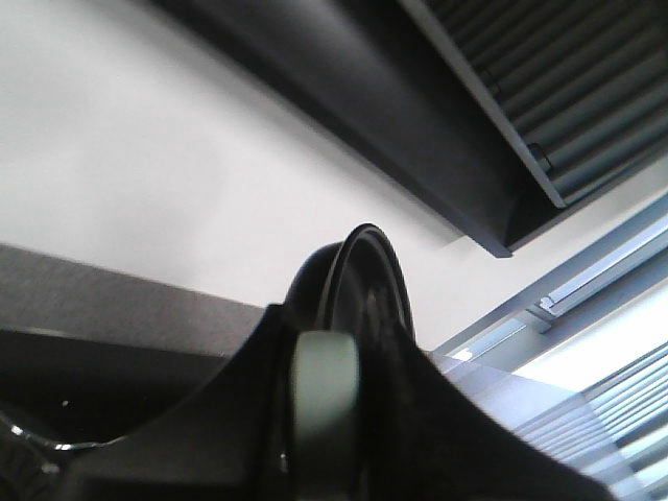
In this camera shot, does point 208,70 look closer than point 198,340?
Yes

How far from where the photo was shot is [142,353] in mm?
557

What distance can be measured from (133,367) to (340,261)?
44.7cm

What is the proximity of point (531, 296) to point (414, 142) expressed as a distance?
2.759 ft

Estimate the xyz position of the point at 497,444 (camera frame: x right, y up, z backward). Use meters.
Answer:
(0.021, -0.028, -0.068)

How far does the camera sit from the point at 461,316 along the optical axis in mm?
1189

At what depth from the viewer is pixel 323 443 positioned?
90 mm

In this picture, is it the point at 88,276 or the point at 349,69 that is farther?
the point at 88,276

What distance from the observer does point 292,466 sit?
89 mm

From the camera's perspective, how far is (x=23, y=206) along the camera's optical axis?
0.480 metres

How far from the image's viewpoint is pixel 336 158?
1.974ft

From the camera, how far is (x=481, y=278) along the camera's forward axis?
1058 millimetres

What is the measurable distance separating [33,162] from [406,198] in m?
0.460

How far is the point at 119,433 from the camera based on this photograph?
18.55 inches

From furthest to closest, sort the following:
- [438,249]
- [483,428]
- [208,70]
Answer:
1. [438,249]
2. [208,70]
3. [483,428]

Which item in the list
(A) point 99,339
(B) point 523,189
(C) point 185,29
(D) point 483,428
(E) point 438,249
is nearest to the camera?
(D) point 483,428

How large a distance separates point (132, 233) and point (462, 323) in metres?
0.871

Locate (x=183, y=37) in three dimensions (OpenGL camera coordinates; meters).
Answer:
(-0.122, 0.153, -0.415)

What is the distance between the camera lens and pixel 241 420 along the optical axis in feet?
0.231

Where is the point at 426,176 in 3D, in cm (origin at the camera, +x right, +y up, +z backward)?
(10.6, 5.9, -59.4)

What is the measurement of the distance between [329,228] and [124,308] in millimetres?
278

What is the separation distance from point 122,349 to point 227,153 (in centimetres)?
23.1

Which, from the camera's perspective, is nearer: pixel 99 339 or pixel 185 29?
pixel 185 29
